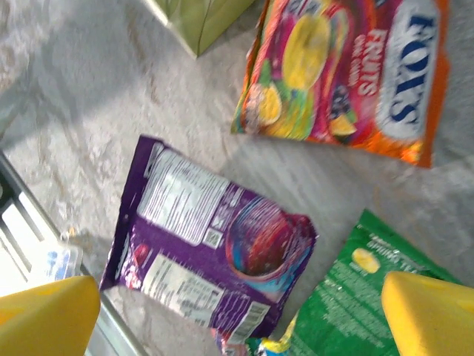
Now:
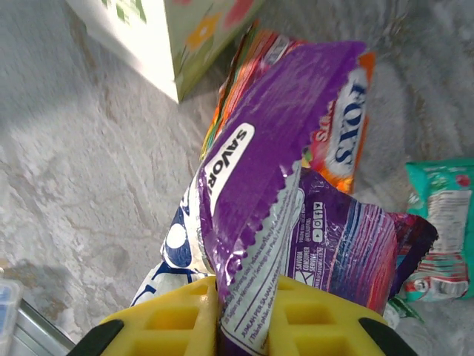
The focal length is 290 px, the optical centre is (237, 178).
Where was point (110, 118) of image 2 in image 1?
[154, 101]
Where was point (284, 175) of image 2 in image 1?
moved
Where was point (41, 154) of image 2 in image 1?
[101, 138]
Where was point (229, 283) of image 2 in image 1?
moved
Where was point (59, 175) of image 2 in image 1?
[113, 155]
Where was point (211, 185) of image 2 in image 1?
moved
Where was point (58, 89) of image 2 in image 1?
[116, 81]
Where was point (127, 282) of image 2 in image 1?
hidden
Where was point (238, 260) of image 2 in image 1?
moved
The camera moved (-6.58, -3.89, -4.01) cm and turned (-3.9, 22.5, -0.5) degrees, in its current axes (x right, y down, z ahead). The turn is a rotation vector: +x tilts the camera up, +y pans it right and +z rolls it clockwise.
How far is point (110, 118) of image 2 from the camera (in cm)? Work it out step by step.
In image 1: (154, 101)
Lens distortion: small
Without the rotation = (154, 101) rotated by (3.9, -22.5, 0.5) degrees = (3, 57)
Parallax in x = 3 - 110 = -107 px
Pixels from centre = 3 - 237 = -234 px
Depth = (focal length × move right - pixels from centre × move ahead) / parallax = (290 × (-6.58) - (-234) × (-4.01)) / (-107) = (-1908.2 - 938.34) / (-107) = -2846.54 / (-107) = 26.6 cm
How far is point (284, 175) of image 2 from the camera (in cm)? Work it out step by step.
In image 1: it moved, so can't triangulate
Estimated depth ≈ 6.0 cm
